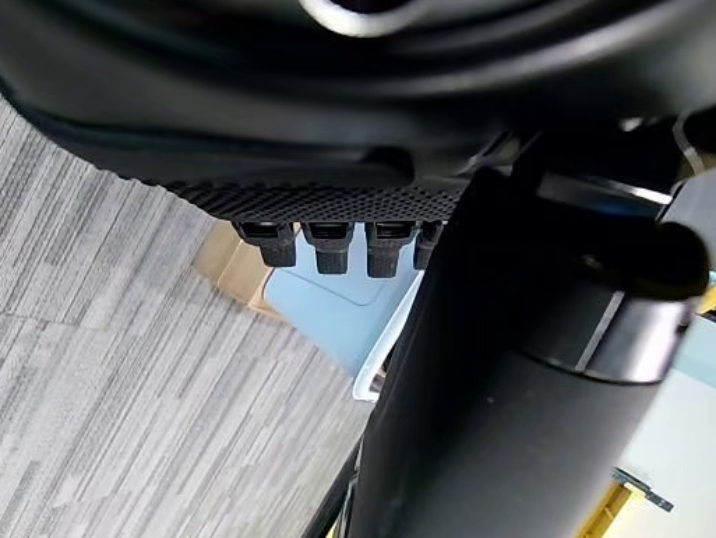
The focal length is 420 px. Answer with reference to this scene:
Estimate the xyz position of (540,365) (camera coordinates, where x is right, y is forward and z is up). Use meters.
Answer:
(0.022, 0.050, -0.012)

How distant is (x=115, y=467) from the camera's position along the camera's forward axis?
986 mm

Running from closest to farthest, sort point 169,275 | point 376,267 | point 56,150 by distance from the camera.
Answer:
point 376,267
point 56,150
point 169,275

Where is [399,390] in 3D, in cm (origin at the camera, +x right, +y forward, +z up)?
(0.6, 6.3, -1.9)

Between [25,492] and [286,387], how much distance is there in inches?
30.48

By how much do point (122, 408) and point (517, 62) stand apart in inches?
43.19

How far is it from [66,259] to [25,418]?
329 millimetres

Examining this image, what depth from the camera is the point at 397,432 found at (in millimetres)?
63

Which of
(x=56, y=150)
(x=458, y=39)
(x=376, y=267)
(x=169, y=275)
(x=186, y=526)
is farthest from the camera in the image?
(x=186, y=526)

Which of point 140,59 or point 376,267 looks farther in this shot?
point 376,267

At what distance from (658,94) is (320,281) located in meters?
0.772

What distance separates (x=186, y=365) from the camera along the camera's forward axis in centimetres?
103.8

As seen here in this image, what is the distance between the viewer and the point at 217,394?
1.187m

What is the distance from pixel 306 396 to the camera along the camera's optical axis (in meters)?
1.626

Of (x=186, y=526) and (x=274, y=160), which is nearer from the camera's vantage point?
(x=274, y=160)

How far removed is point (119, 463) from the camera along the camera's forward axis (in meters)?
0.995

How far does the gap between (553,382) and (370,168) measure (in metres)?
0.038

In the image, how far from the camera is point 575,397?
0.167 ft

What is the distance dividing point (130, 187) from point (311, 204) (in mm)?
780

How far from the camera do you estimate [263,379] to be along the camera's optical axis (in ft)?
4.362

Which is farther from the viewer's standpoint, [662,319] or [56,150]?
[56,150]

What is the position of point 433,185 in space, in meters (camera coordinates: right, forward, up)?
(0.013, 0.076, 0.015)

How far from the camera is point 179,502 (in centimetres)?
125.3
